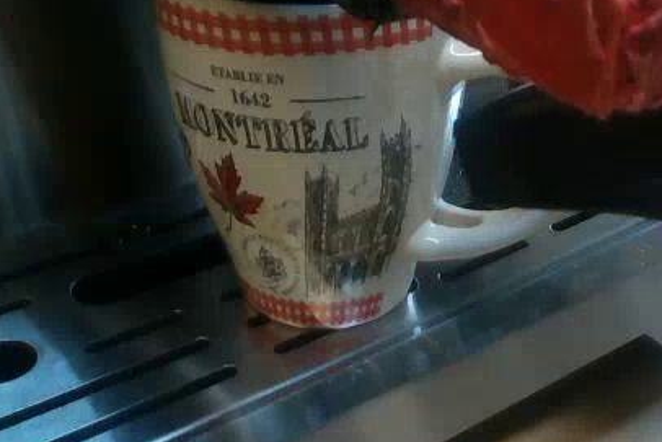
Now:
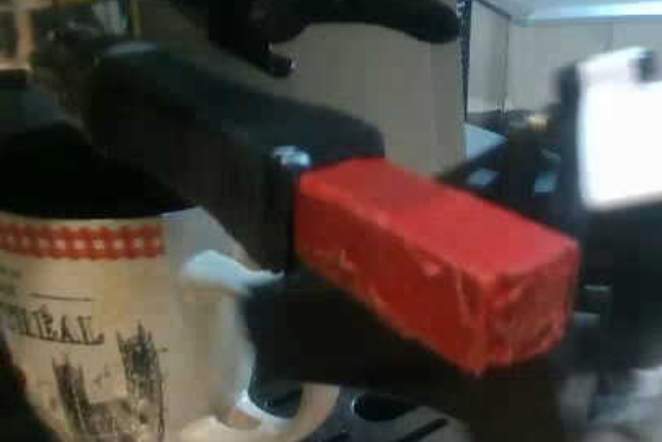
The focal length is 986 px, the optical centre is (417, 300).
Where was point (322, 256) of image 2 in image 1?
out of view
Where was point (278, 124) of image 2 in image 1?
out of view
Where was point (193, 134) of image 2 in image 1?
out of view
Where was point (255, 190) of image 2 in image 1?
out of view
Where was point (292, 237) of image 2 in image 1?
out of view
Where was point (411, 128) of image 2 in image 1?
out of view
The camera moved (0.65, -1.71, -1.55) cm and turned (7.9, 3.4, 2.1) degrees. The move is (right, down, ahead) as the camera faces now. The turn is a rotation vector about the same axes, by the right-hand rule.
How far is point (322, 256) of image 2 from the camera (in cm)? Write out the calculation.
Match in image 1: out of view, so can't triangulate
Depth by eye: about 16.6 cm
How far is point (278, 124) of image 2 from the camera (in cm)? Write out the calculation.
Match in image 1: out of view, so can't triangulate
Depth by eye: about 17.7 cm
